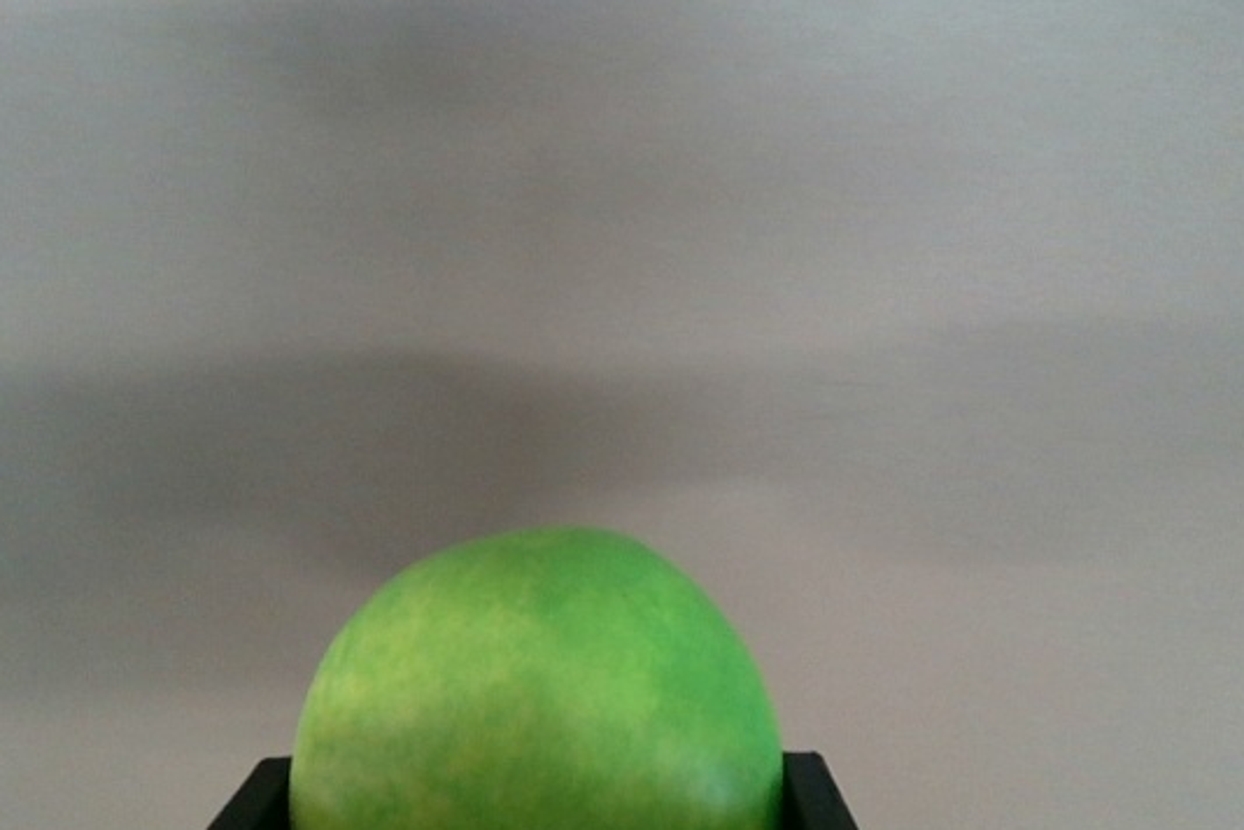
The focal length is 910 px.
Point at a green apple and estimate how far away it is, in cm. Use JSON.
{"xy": [536, 763], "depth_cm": 12.7}
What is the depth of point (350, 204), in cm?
25.3
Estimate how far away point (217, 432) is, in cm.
29.1
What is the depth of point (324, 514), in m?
0.304
